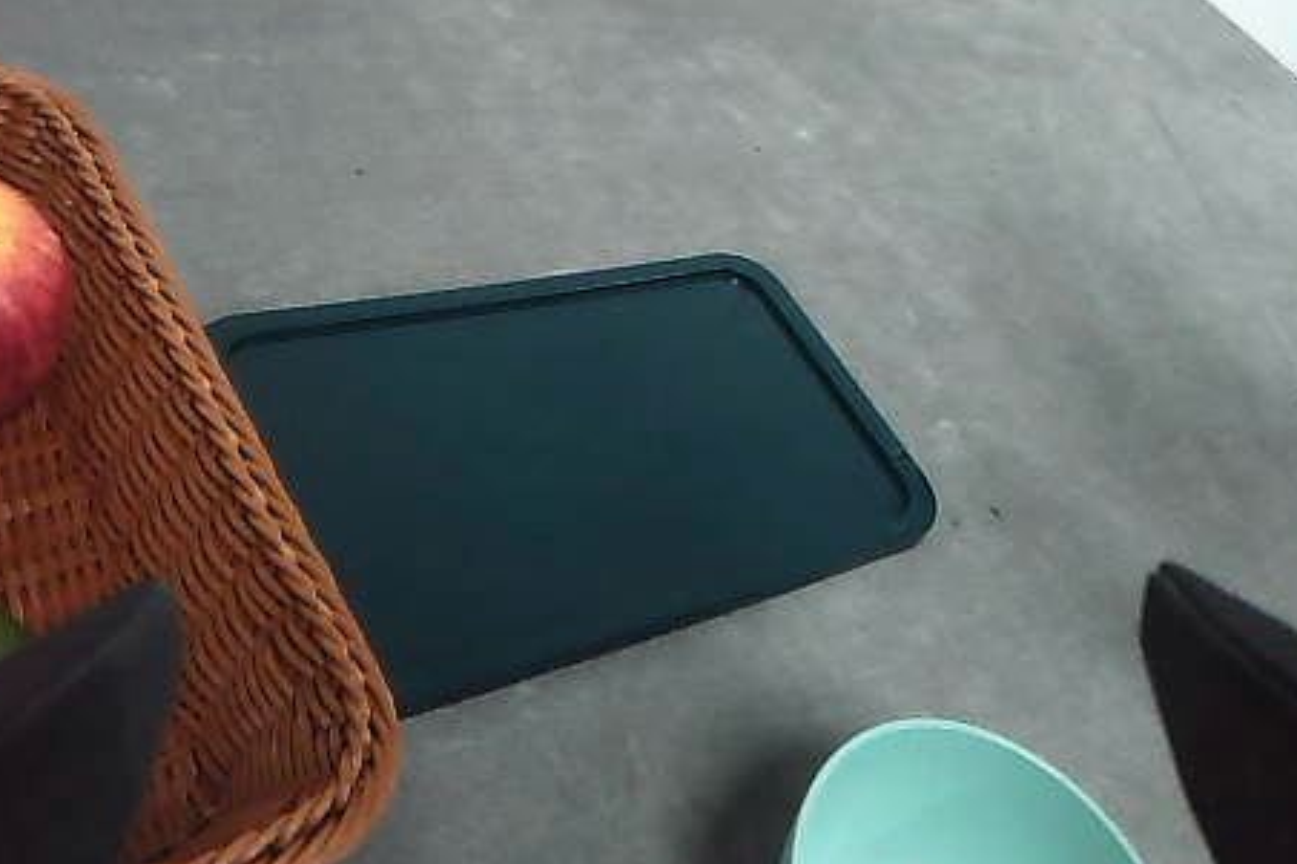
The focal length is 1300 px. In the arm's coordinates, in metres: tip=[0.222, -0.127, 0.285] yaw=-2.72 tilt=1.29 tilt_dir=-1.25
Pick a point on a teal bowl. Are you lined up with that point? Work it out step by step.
Teal bowl: pixel (948, 859)
Where the gripper would land, going straight down: below the picture
Gap right in the picture ≈ 0.172 m
Gap up in the picture ≈ 0.138 m
Picture right, in the arm's axes = (cos(yaw), sin(yaw)) = (cos(-2.72), sin(-2.72)) = (-0.912, -0.409)
Picture up, in the arm's axes = (-sin(yaw), cos(yaw)) = (0.409, -0.912)
Move = gap right · picture right + gap up · picture up = 0.172 · (-0.912, -0.409) + 0.138 · (0.409, -0.912) = (-0.100, -0.196) m
Target = tip + move = (0.222, -0.127) + (-0.100, -0.196) = (0.122, -0.323) m
Distance to move = √((-0.100)² + (-0.196)²) = 0.220 m
Lined up (within 0.02 m)? 0.220 ≥ 0.02, so no
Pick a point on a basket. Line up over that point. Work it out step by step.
Basket: pixel (133, 472)
Where the gripper would land, going straight down: below the picture
Gap right in the picture ≈ -0.097 m
Gap up in the picture ≈ 0.197 m
Picture right, in the arm's axes = (cos(yaw), sin(yaw)) = (cos(-2.72), sin(-2.72)) = (-0.912, -0.409)
Picture up, in the arm's axes = (-sin(yaw), cos(yaw)) = (0.409, -0.912)
Move = gap right · picture right + gap up · picture up = -0.097 · (-0.912, -0.409) + 0.197 · (0.409, -0.912) = (0.169, -0.140) m
Target = tip + move = (0.222, -0.127) + (0.169, -0.140) = (0.391, -0.267) m
Distance to move = √(0.169² + (-0.140)²) = 0.219 m
Lined up before moving (within 0.02 m)? 0.219 ≥ 0.02, so no
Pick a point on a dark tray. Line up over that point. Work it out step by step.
Dark tray: pixel (546, 472)
Where the gripper would land, going straight down: below the picture
Gap right in the picture ≈ 0.032 m
Gap up in the picture ≈ 0.263 m
Picture right, in the arm's axes = (cos(yaw), sin(yaw)) = (cos(-2.72), sin(-2.72)) = (-0.912, -0.409)
Picture up, in the arm's axes = (-sin(yaw), cos(yaw)) = (0.409, -0.912)
Move = gap right · picture right + gap up · picture up = 0.032 · (-0.912, -0.409) + 0.263 · (0.409, -0.912) = (0.078, -0.253) m
Target = tip + move = (0.222, -0.127) + (0.078, -0.253) = (0.300, -0.380) m
Distance to move = √(0.078² + (-0.253)²) = 0.265 m
Lined up before moving (within 0.02 m)? 0.265 ≥ 0.02, so no
